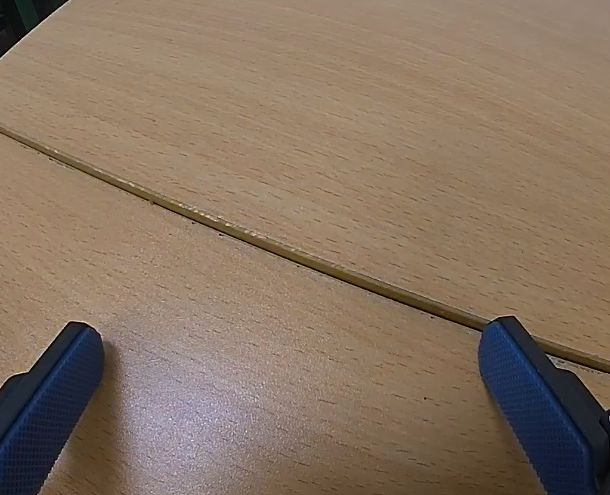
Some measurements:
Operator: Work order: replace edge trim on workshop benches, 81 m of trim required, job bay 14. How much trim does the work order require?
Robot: 81 m
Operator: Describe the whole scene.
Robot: A light brown wood-grain surface fills most of the view, with a thin yellowish-brown strip running diagonally across it. Two blue fingers with black edges reach in from the lower left and lower right, and nothing is held between them. A patch of light reflects off the surface near the bottom, and a dark area shows in the top left corner.
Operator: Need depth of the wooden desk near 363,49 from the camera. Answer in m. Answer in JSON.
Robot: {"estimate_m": 0.173}
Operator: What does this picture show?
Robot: It shows a bare, light brown wood-grain surface crossed by a thin seam, with two blue gripper fingers reaching in from the bottom corners.
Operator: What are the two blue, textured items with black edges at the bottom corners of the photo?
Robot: Gripper fingers
